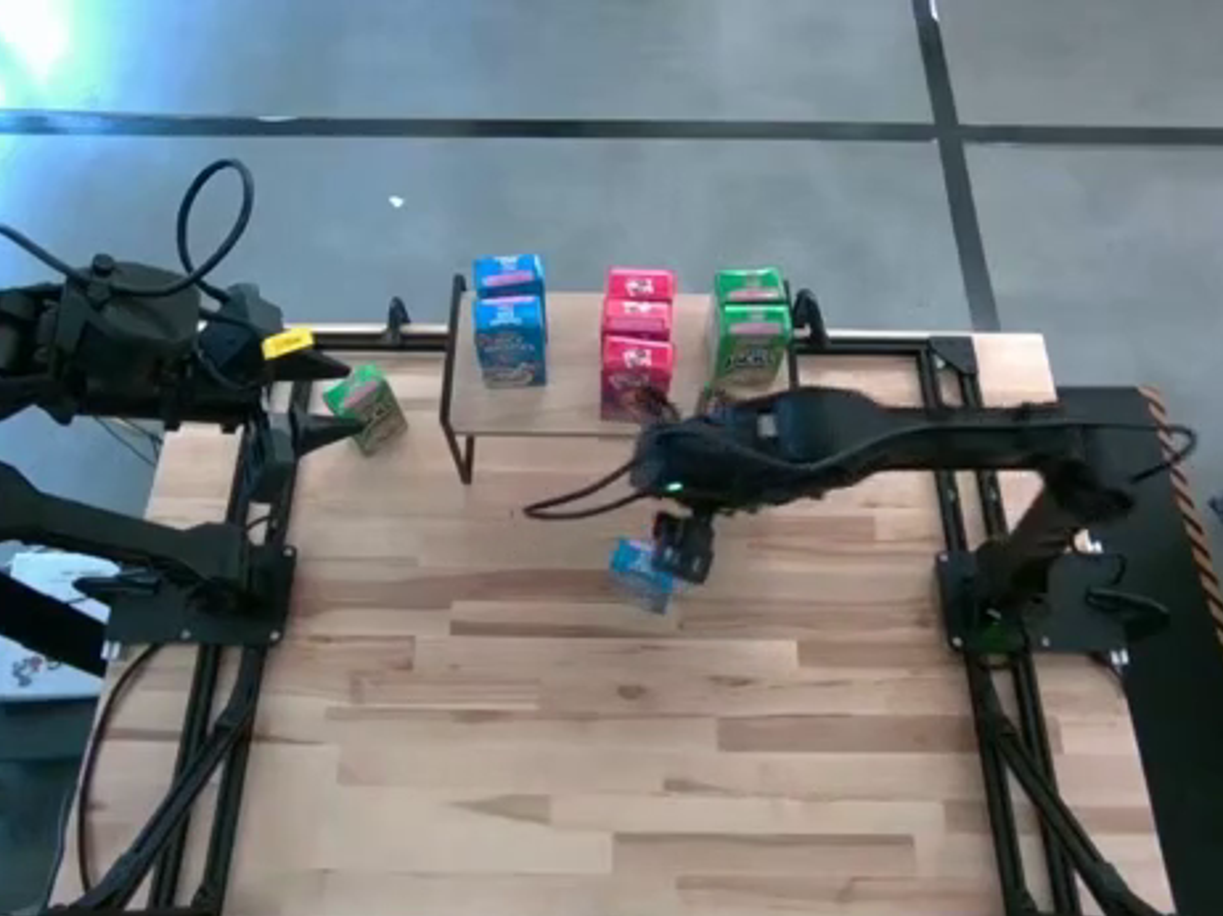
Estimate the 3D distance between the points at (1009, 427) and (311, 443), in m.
0.538
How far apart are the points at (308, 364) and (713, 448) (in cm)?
34.1
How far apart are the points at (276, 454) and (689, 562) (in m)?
0.363
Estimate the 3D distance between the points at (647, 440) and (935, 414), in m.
0.220
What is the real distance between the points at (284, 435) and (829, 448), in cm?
39.6
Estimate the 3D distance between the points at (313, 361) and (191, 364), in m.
0.111
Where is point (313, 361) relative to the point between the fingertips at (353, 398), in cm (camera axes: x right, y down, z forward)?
-2.9, -3.0, -1.3
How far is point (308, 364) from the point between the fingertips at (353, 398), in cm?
4.5
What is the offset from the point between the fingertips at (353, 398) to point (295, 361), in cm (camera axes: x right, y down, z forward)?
-4.3, -2.9, -1.8
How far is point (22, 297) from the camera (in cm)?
55.7
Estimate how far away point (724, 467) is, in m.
0.656
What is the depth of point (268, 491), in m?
0.616
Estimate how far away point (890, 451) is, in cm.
62.1
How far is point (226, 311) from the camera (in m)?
0.604
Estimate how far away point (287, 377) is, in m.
0.707
